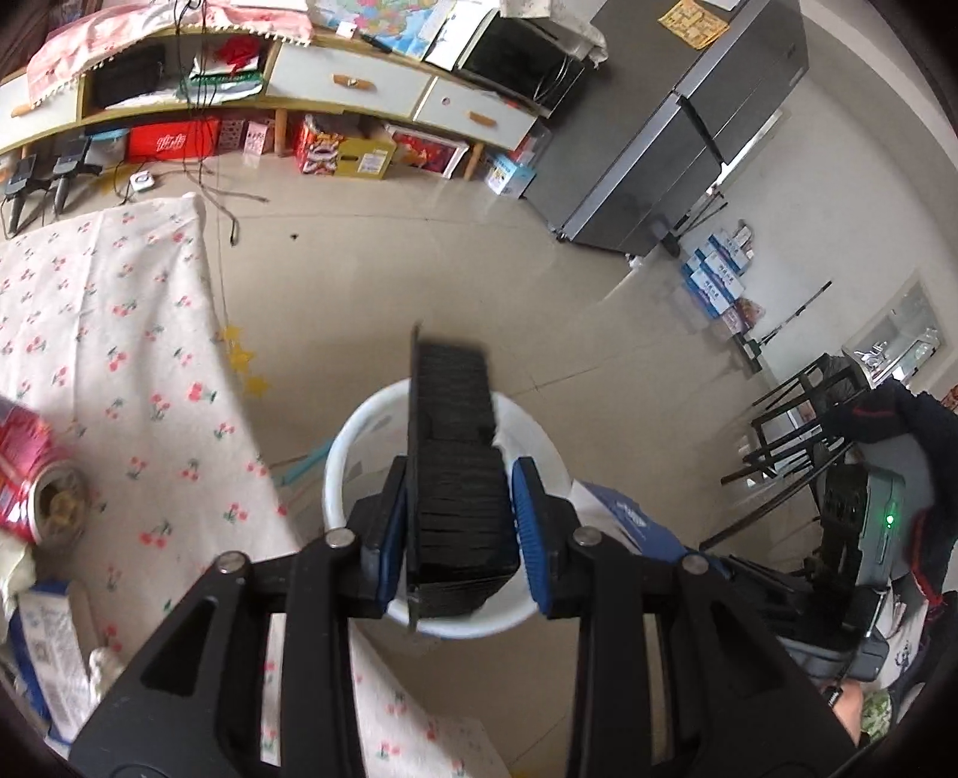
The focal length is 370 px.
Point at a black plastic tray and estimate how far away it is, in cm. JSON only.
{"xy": [458, 479], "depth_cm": 11.4}
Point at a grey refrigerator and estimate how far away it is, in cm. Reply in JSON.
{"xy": [689, 137], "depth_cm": 102.9}
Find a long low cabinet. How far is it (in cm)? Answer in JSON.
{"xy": [360, 83], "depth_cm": 75.5}
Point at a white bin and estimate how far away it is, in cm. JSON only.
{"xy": [360, 437], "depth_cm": 24.1}
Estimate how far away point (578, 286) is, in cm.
125.0
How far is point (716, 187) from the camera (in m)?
2.419
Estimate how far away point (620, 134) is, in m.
1.061
